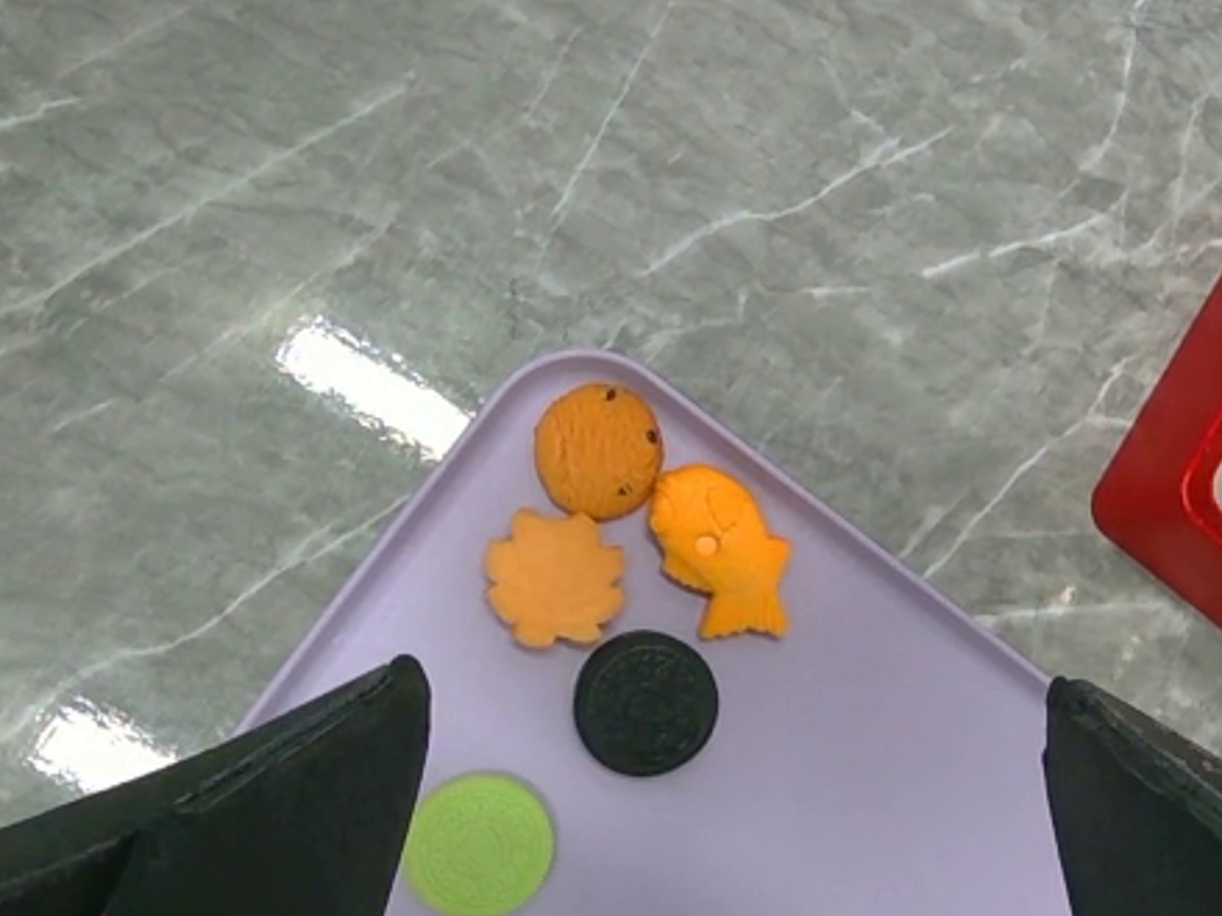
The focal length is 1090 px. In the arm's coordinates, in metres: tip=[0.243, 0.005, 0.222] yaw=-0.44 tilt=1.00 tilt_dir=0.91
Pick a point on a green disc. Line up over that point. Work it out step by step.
Green disc: at (480, 850)
Going straight down, the gripper lands at: (550, 673)
Gap right in the picture ≈ -0.021 m
Gap up in the picture ≈ -0.054 m
Picture right, in the arm's axes = (cos(yaw), sin(yaw)) = (cos(-0.44), sin(-0.44)) = (0.905, -0.426)
Picture up, in the arm's axes = (-sin(yaw), cos(yaw)) = (0.426, 0.905)
Move = gap right × picture right + gap up × picture up = -0.021 × (0.905, -0.426) + (-0.054) × (0.426, 0.905) = (-0.042, -0.040) m
Target = tip + move = (0.243, 0.005) + (-0.042, -0.040) = (0.201, -0.035) m
Distance to move = √((-0.042)² + (-0.040)²) = 0.058 m
Lined up before the move (within 0.02 m)? 0.058 ≥ 0.02, so no
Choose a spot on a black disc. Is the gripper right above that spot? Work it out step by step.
Black disc: at (647, 691)
Going straight down, the gripper lands at: (550, 673)
Gap right in the picture ≈ 0.028 m
Gap up in the picture ≈ -0.006 m
Picture right, in the arm's axes = (cos(yaw), sin(yaw)) = (cos(-0.44), sin(-0.44)) = (0.905, -0.426)
Picture up, in the arm's axes = (-sin(yaw), cos(yaw)) = (0.426, 0.905)
Move = gap right × picture right + gap up × picture up = 0.028 × (0.905, -0.426) + (-0.006) × (0.426, 0.905) = (0.023, -0.017) m
Target = tip + move = (0.243, 0.005) + (0.023, -0.017) = (0.266, -0.012) m
Distance to move = √(0.023² + (-0.017)²) = 0.029 m
Lined up (within 0.02 m)? 0.029 ≥ 0.02, so no
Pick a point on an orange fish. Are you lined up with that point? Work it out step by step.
Orange fish: at (719, 552)
Going straight down, the gripper lands at: (550, 673)
Gap right in the picture ≈ 0.051 m
Gap up in the picture ≈ 0.038 m
Picture right, in the arm's axes = (cos(yaw), sin(yaw)) = (cos(-0.44), sin(-0.44)) = (0.905, -0.426)
Picture up, in the arm's axes = (-sin(yaw), cos(yaw)) = (0.426, 0.905)
Move = gap right × picture right + gap up × picture up = 0.051 × (0.905, -0.426) + 0.038 × (0.426, 0.905) = (0.062, 0.013) m
Target = tip + move = (0.243, 0.005) + (0.062, 0.013) = (0.305, 0.018) m
Distance to move = √(0.062² + 0.013²) = 0.063 m
Lined up (within 0.02 m)? 0.063 ≥ 0.02, so no
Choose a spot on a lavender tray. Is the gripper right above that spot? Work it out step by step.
Lavender tray: at (825, 900)
Going straight down, the gripper lands at: (550, 673)
Gap right in the picture ≈ 0.093 m
Gap up in the picture ≈ -0.076 m
Picture right, in the arm's axes = (cos(yaw), sin(yaw)) = (cos(-0.44), sin(-0.44)) = (0.905, -0.426)
Picture up, in the arm's axes = (-sin(yaw), cos(yaw)) = (0.426, 0.905)
Move = gap right × picture right + gap up × picture up = 0.093 × (0.905, -0.426) + (-0.076) × (0.426, 0.905) = (0.052, -0.108) m
Target = tip + move = (0.243, 0.005) + (0.052, -0.108) = (0.295, -0.103) m
Distance to move = √(0.052² + (-0.108)²) = 0.120 m
Lined up (within 0.02 m)? 0.120 ≥ 0.02, so no
